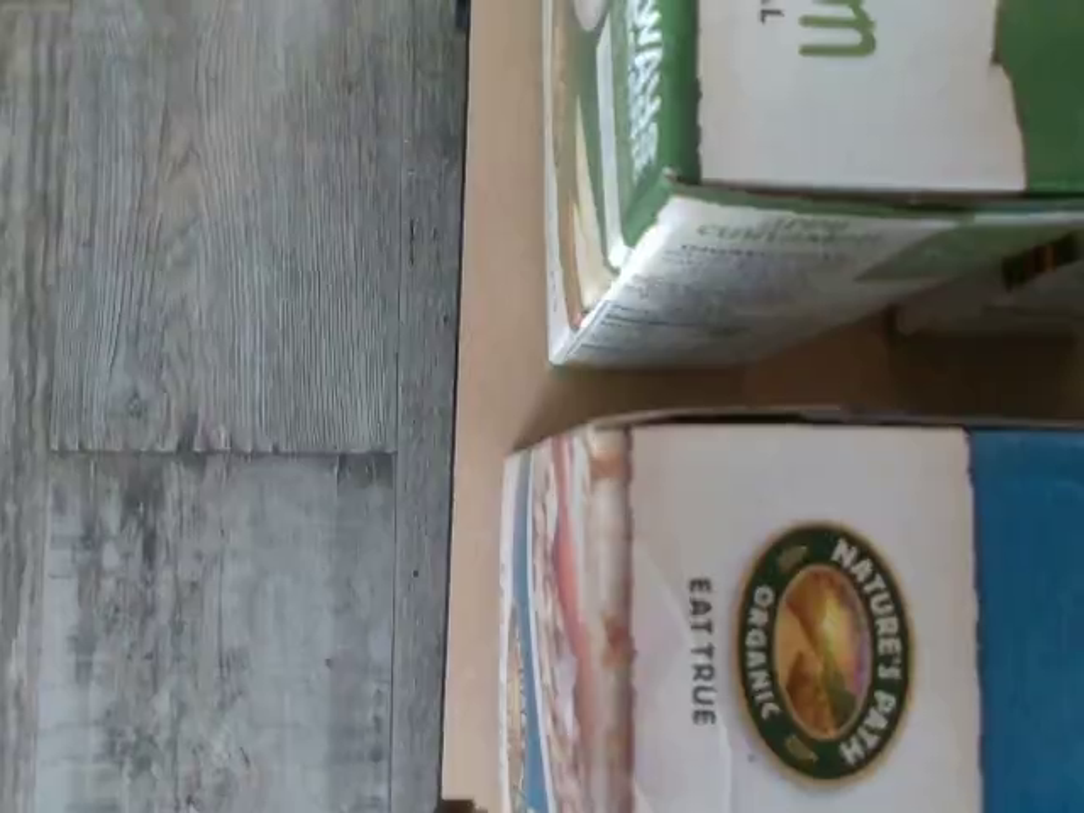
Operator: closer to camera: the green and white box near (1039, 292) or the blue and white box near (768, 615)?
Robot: blue and white box
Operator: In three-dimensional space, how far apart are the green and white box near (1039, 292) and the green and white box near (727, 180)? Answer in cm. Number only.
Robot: 16.1
